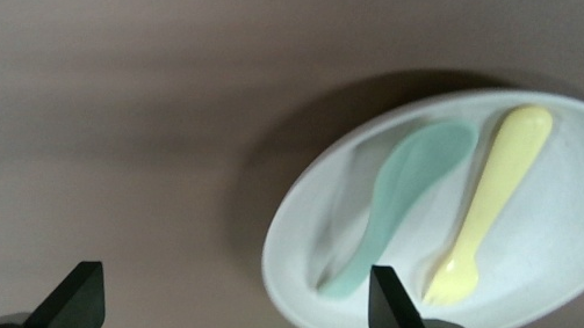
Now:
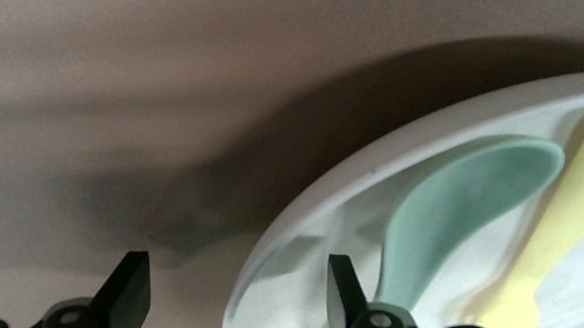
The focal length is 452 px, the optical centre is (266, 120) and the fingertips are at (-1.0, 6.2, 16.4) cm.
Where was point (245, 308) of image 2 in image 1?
[276, 245]
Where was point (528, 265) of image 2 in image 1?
[469, 231]
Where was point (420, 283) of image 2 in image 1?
[388, 237]
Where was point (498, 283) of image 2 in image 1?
[451, 246]
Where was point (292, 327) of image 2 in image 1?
[301, 265]
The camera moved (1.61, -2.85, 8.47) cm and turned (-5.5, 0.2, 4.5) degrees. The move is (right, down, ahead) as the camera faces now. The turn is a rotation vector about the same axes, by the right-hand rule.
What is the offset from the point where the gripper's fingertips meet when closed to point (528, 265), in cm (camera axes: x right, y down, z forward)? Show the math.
Match in image 1: (469, 231)
Lens distortion: small
Without the rotation = (469, 231) rotated by (5.5, -0.2, -4.5) degrees = (470, 170)
Shift in y = 170 - 265 = -95 px
Pixels from centre = 170 - 120 = 50 px
Depth = (focal length × move down - pixels from centre × move ahead) / shift = (452 × (-2.85) - 50 × 8.47) / (-95) = (-1288.2 - 423.5) / (-95) = -1711.7 / (-95) = 18.0 cm
Right of the camera ≈ 10.6 cm
Down from the camera ≈ 5.9 cm
From the fingertips = (right, down, depth) - fingertips = (10.6, 5.9, 18.0) - (-1.0, 6.2, 16.4) = (11.6, -0.3, 1.6) cm
Would closing now pinch that exact spot? no
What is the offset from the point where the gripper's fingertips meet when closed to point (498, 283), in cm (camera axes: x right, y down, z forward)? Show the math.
Match in image 1: (451, 246)
Lens distortion: small
Without the rotation = (451, 246) rotated by (5.5, -0.2, -4.5) degrees = (453, 186)
Shift in y = 186 - 283 = -97 px
Pixels from centre = 186 - 120 = 66 px
Depth = (focal length × move down - pixels from centre × move ahead) / shift = (452 × (-2.85) - 66 × 8.47) / (-97) = (-1288.2 - 559.02) / (-97) = -1847.22 / (-97) = 19.0 cm
Right of the camera ≈ 9.9 cm
Down from the camera ≈ 7.0 cm
From the fingertips = (right, down, depth) - fingertips = (9.9, 7.0, 19.0) - (-1.0, 6.2, 16.4) = (10.9, 0.8, 2.6) cm
Would closing now pinch that exact spot? no
